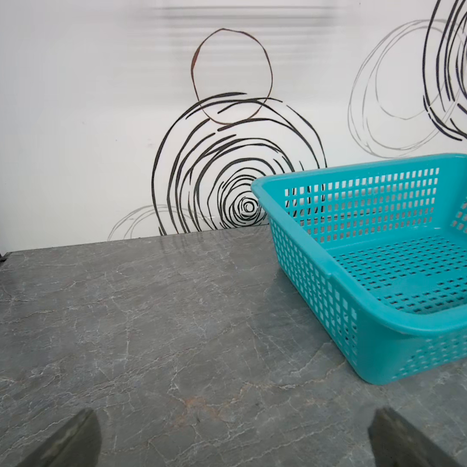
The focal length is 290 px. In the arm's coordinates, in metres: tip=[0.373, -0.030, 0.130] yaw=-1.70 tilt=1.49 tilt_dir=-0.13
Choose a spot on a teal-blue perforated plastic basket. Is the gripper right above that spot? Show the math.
Teal-blue perforated plastic basket: at (440, 255)
Going straight down, the gripper lands: below the picture
Error right in the picture ≈ 0.285 m
Error up in the picture ≈ 0.284 m
Picture right, in the arm's axes = (cos(yaw), sin(yaw)) = (cos(-1.70), sin(-1.70)) = (-0.129, -0.992)
Picture up, in the arm's axes = (-sin(yaw), cos(yaw)) = (0.992, -0.129)
Move = error right * picture right + error up * picture up = 0.285 * (-0.129, -0.992) + 0.284 * (0.992, -0.129) = (0.245, -0.319) m
Target = tip + move = (0.373, -0.030) + (0.245, -0.319) = (0.618, -0.349) m
Distance to move = sqrt(0.245^2 + (-0.319)^2) = 0.402 m
Lined up (within 0.02 m)? 0.402 >= 0.02, so no
